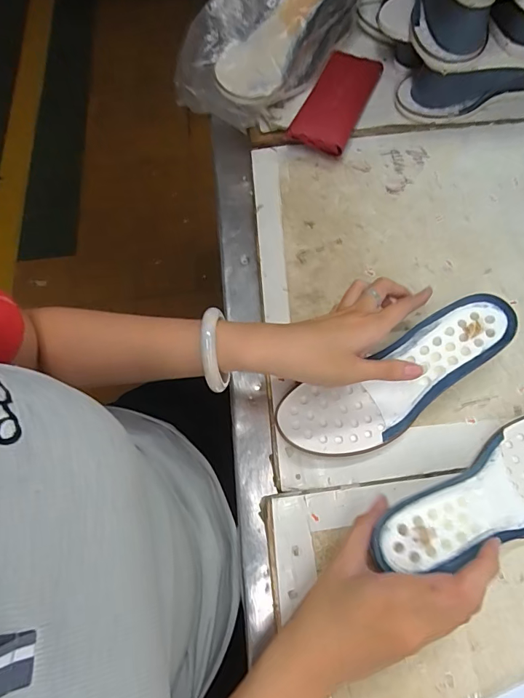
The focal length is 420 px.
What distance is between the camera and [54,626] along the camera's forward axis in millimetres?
179

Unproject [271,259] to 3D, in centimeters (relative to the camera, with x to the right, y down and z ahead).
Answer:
(1.4, -10.2, 48.6)

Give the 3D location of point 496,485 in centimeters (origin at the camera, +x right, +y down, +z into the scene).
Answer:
(21.0, 12.1, 34.6)

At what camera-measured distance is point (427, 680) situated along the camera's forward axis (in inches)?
12.23

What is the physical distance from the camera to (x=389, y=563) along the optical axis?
30.1 cm

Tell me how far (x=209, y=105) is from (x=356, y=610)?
1.920 feet

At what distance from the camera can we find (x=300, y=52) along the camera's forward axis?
519mm

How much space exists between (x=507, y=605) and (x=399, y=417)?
0.581 ft

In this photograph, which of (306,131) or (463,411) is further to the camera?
(306,131)

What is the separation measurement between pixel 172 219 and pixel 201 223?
4.34 inches

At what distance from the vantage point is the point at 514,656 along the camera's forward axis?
12.13 inches

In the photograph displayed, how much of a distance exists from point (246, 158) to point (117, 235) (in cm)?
115.5

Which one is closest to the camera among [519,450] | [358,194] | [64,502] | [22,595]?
[22,595]

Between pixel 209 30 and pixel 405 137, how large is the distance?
27.0cm

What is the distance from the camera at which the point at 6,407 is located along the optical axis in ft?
0.699

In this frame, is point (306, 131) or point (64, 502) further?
point (306, 131)

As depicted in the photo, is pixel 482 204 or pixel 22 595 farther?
pixel 482 204

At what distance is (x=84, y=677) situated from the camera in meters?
0.182

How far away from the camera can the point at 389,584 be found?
272mm

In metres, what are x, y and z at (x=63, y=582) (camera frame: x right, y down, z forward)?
(-0.085, 0.102, 0.188)

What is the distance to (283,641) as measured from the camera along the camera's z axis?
0.287 m

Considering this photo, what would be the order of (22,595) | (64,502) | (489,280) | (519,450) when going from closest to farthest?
(22,595)
(64,502)
(519,450)
(489,280)

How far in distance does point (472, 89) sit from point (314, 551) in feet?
1.868
